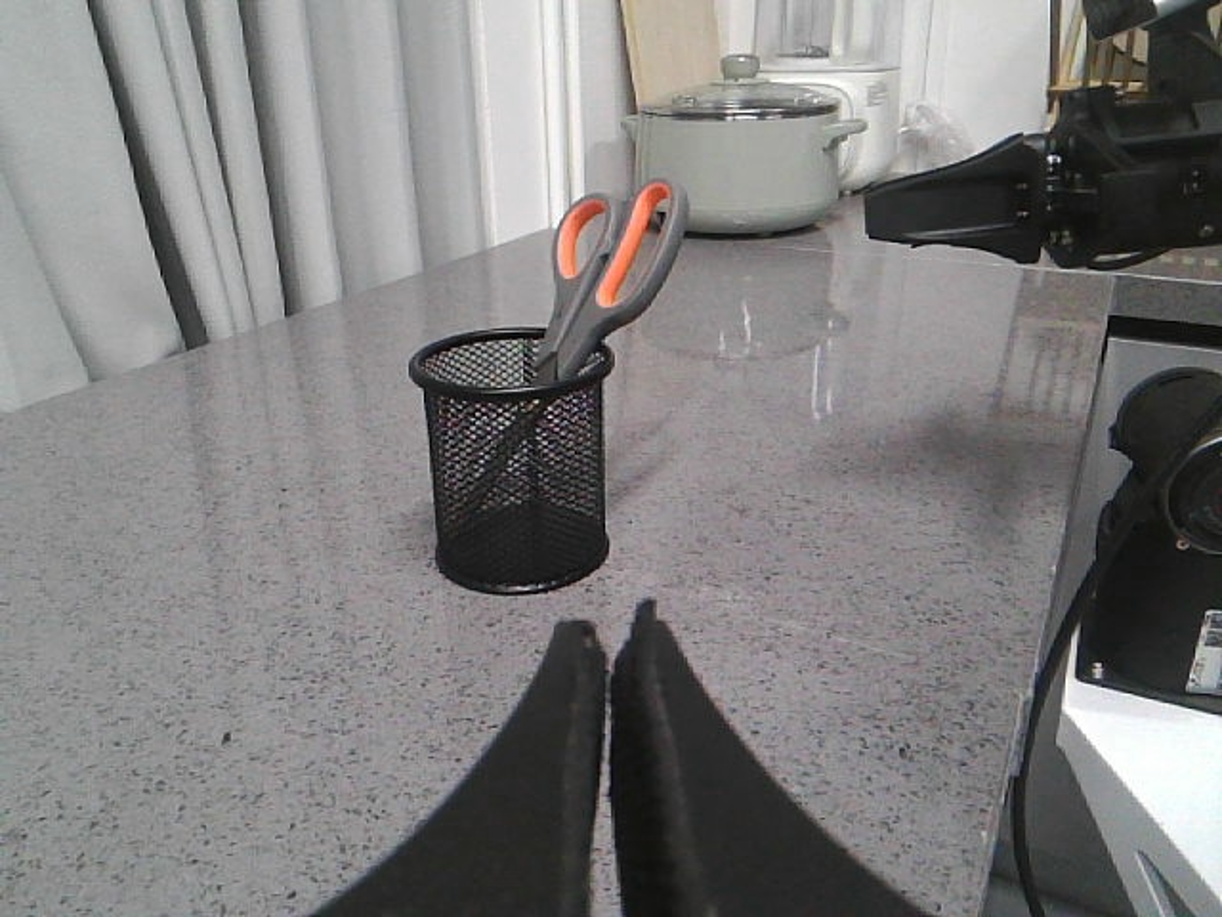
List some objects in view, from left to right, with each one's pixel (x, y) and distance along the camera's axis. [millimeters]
- black mesh pen holder: [518, 463], 394 mm
- grey and orange scissors: [590, 300], 419 mm
- grey cooking pot: [751, 153], 1033 mm

